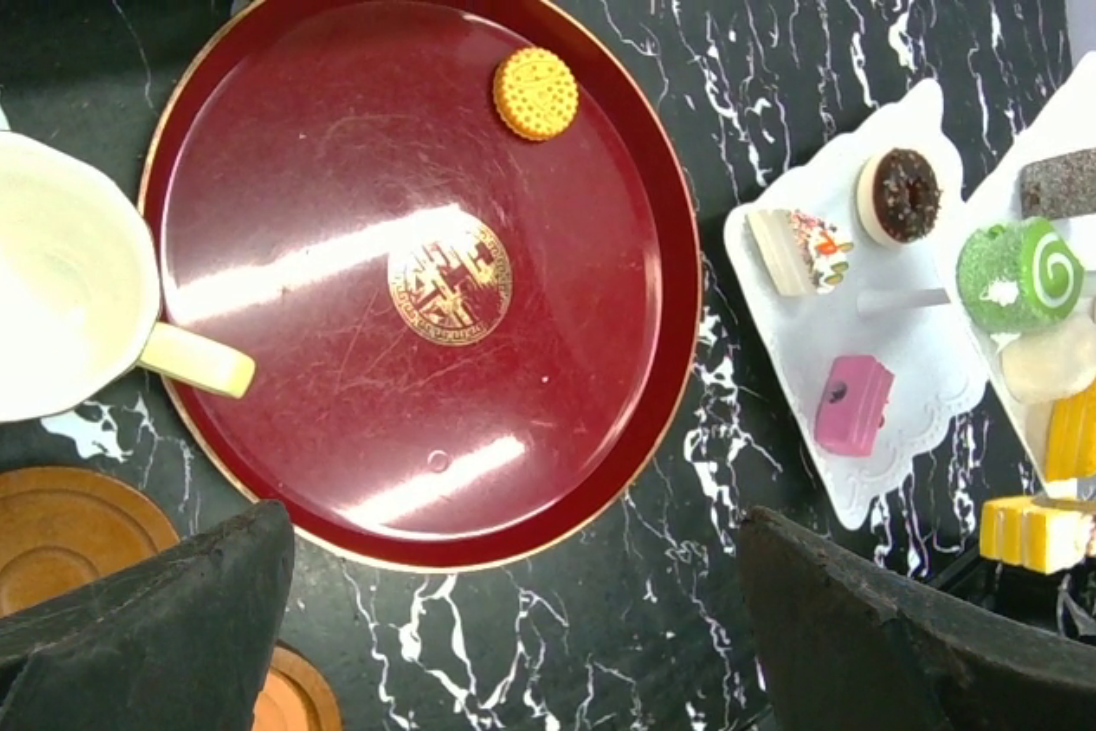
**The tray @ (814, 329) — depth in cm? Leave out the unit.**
52.7

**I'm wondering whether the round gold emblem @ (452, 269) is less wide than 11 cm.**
yes

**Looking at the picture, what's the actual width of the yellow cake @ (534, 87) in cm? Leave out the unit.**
4.7

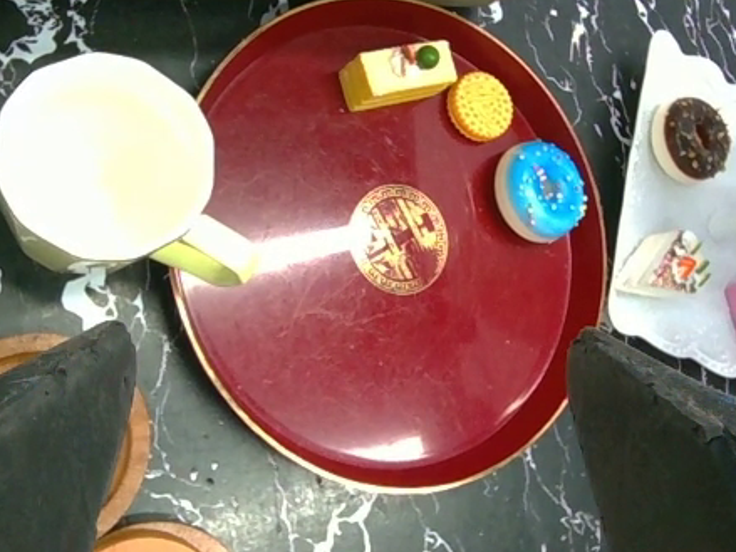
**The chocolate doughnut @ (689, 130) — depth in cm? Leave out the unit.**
55.5

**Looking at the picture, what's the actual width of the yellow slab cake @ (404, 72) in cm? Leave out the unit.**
3.2

